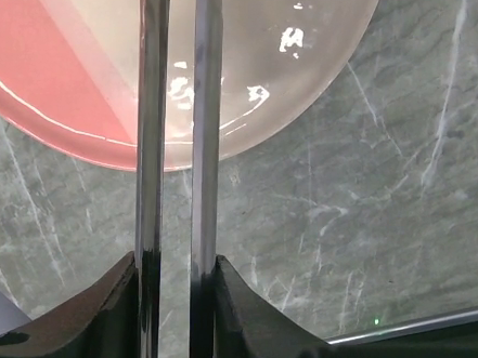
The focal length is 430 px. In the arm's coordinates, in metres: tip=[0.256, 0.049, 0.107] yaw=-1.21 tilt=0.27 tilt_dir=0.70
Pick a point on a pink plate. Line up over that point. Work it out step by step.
Pink plate: at (34, 27)
Going straight down, the gripper lands at: (203, 135)
Error right in the image: about -0.077 m
Error up in the image: about 0.056 m
Image right, in the arm's axes = (cos(yaw), sin(yaw)) = (cos(-1.21), sin(-1.21)) = (0.353, -0.936)
Image up, in the arm's axes = (-sin(yaw), cos(yaw)) = (0.936, 0.353)
Move = error right * image right + error up * image up = -0.077 * (0.353, -0.936) + 0.056 * (0.936, 0.353) = (0.025, 0.092) m
Goal = tip + move = (0.256, 0.049) + (0.025, 0.092) = (0.281, 0.141) m
Distance to move = sqrt(0.025^2 + 0.092^2) = 0.095 m
Already lined up (within 0.02 m)? 0.095 >= 0.02, so no
